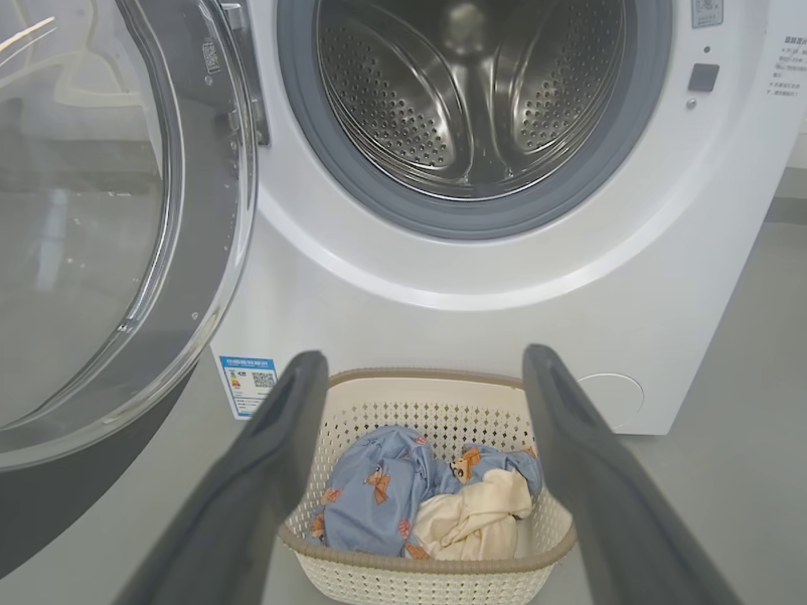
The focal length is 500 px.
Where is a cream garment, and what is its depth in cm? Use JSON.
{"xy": [463, 530], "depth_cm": 47.5}
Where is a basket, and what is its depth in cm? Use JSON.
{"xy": [459, 407], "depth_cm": 58.3}
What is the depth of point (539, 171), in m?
0.487
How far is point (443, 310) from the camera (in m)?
0.538
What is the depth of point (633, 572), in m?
0.062
